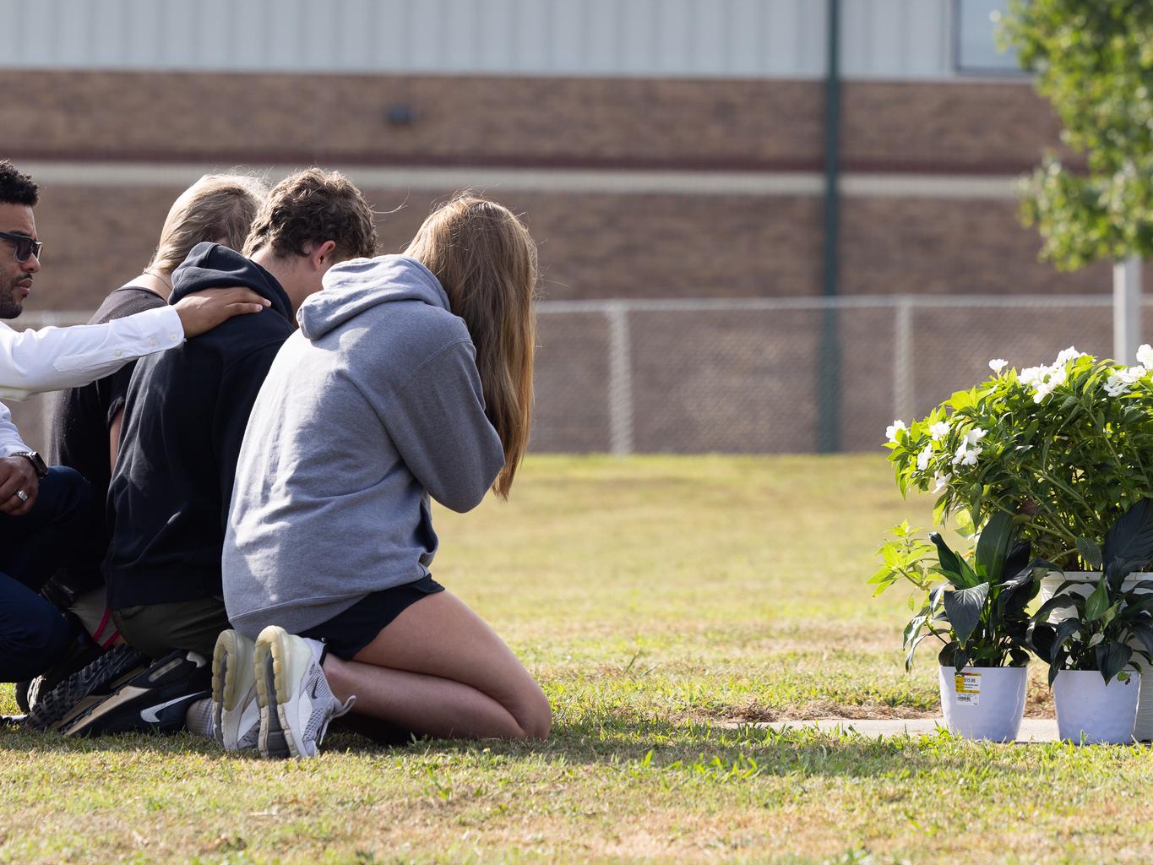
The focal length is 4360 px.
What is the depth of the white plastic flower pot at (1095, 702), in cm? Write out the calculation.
Opposite edges: (1054, 706), (1137, 706)
Physical span ≈ 22.0 cm
Span in the image = 1137 - 1054 = 83 px
Depth = focal length · physical span / span in the image = 4360 · 22.0 / 83 = 1155.7 cm
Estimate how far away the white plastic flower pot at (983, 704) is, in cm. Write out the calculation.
Opposite edges: (940, 703), (1025, 703)
Physical span ≈ 22.8 cm
Span in the image = 1025 - 940 = 85 px
Depth = focal length · physical span / span in the image = 4360 · 22.8 / 85 = 1169.5 cm
